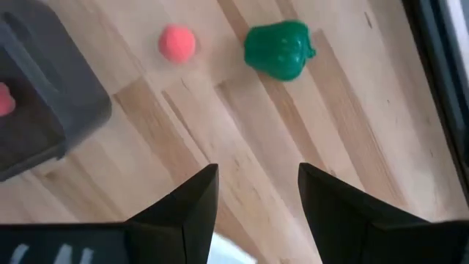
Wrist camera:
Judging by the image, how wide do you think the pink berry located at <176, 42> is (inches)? 1.3 inches
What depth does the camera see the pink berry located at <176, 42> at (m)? 0.198 metres
